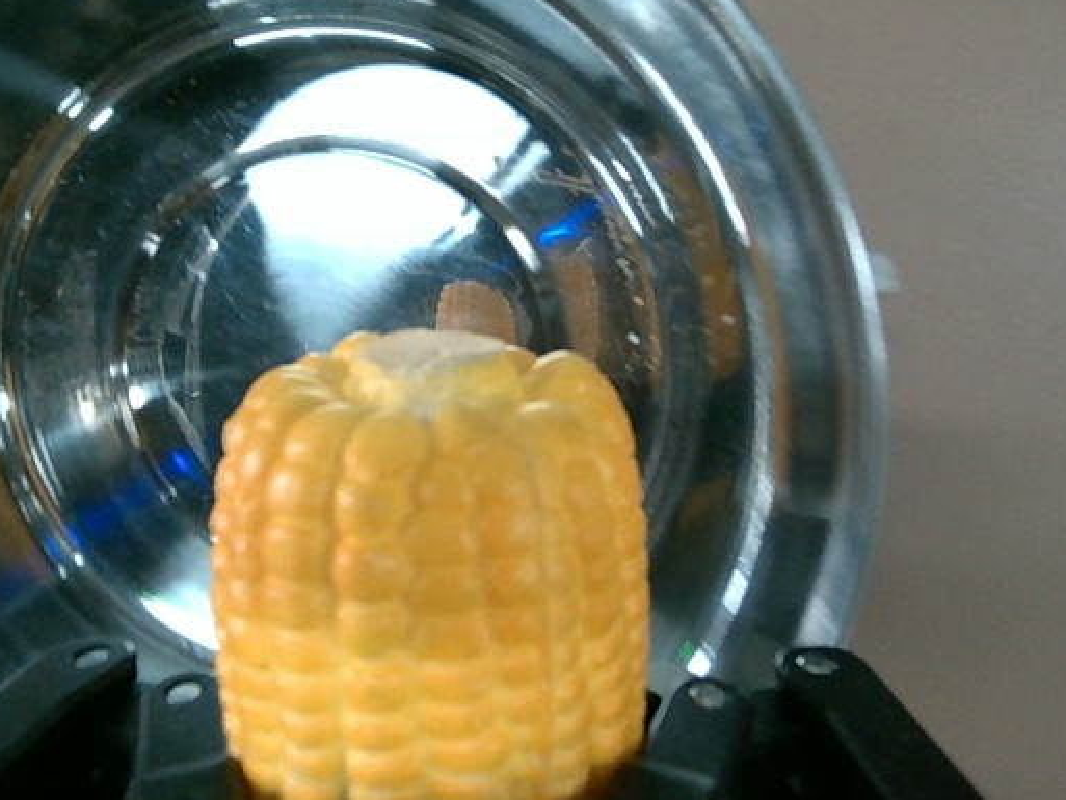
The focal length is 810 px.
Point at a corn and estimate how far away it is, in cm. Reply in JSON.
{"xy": [431, 593], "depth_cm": 7.6}
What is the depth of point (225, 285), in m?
0.23
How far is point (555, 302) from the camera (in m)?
0.23
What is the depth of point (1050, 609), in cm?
29.0
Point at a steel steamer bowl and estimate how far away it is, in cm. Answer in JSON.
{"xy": [223, 98], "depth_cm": 21.8}
